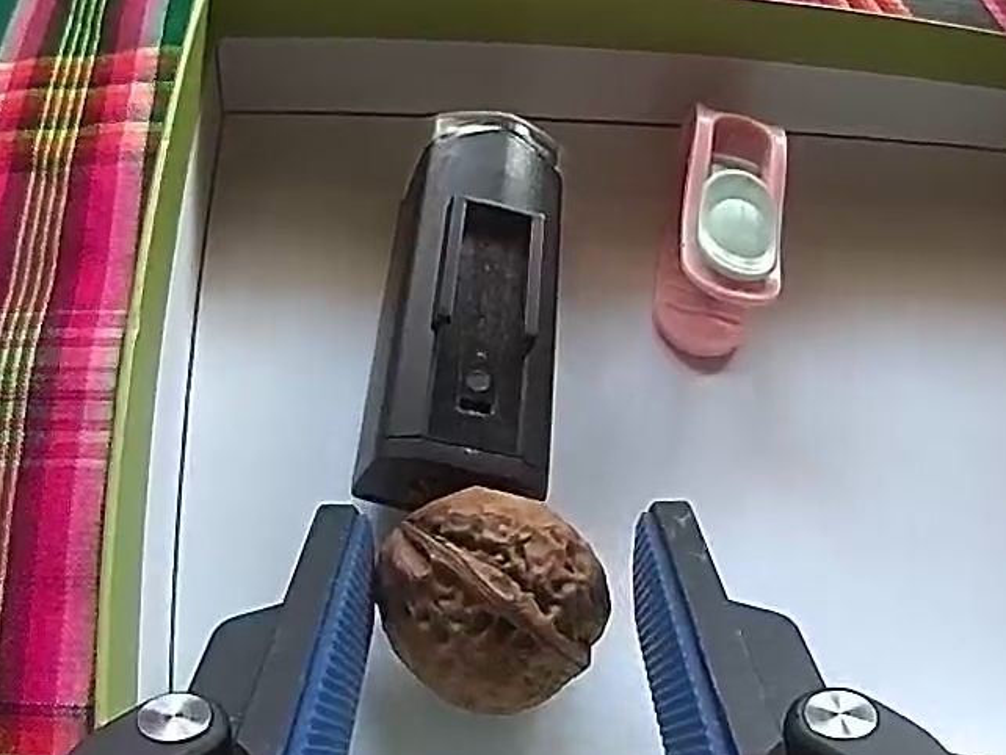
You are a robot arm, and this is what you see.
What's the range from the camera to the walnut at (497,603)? 11.1 cm
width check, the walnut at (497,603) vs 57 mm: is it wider No
